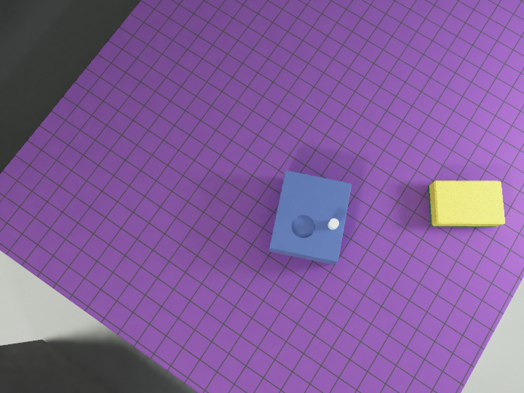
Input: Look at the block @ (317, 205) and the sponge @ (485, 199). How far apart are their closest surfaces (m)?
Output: ~0.11 metres
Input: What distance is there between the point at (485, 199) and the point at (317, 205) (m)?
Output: ~0.23 metres
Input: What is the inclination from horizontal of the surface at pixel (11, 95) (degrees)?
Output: ~90 degrees
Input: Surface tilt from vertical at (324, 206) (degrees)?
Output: ~90 degrees
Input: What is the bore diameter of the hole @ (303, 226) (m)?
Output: ~0.03 metres
